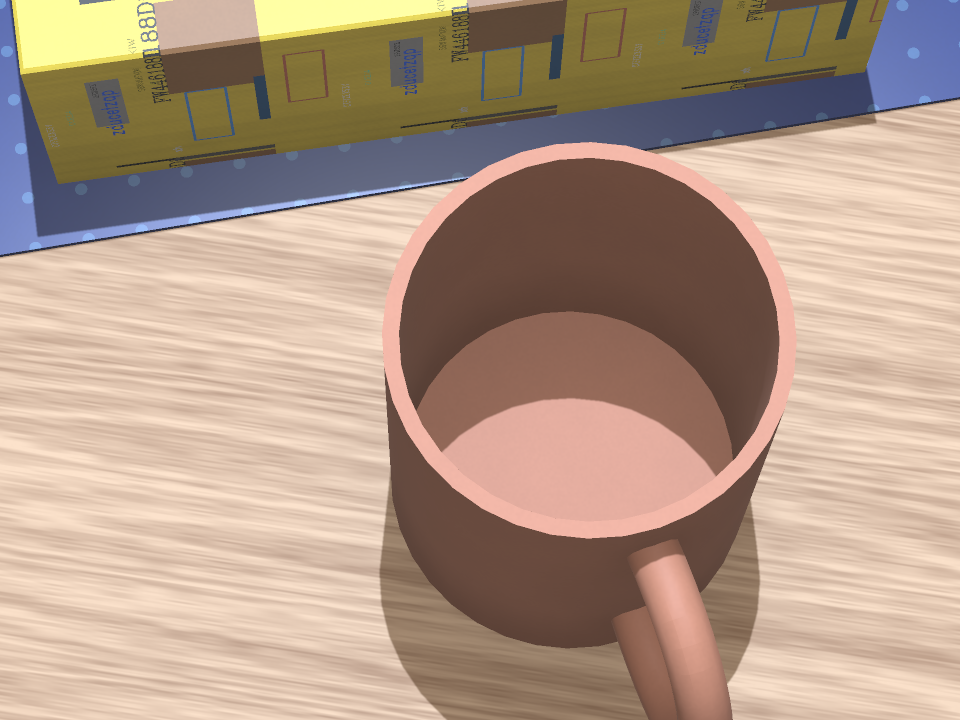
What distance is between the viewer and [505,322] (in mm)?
643

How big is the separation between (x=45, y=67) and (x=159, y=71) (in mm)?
23

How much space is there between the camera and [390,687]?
62.6cm

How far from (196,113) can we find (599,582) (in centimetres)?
13.2

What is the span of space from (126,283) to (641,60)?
0.383 ft

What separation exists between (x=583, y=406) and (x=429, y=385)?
0.032 meters

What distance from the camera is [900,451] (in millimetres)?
641

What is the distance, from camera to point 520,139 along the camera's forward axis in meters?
0.658

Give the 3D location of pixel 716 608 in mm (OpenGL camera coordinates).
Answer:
(48, -50, -631)

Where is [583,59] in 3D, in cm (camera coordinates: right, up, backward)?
(2.1, 6.1, -63.2)

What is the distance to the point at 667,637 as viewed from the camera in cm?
54.7

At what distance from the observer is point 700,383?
641 millimetres

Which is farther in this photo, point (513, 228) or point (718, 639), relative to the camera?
point (718, 639)

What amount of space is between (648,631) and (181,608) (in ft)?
0.318

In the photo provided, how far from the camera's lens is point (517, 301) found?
0.633 metres

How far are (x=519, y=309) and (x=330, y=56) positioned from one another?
68mm

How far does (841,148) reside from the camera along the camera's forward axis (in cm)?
66.0

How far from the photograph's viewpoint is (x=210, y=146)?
2.120 ft

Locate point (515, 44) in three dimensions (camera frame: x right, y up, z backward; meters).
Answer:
(0.007, 0.063, -0.619)
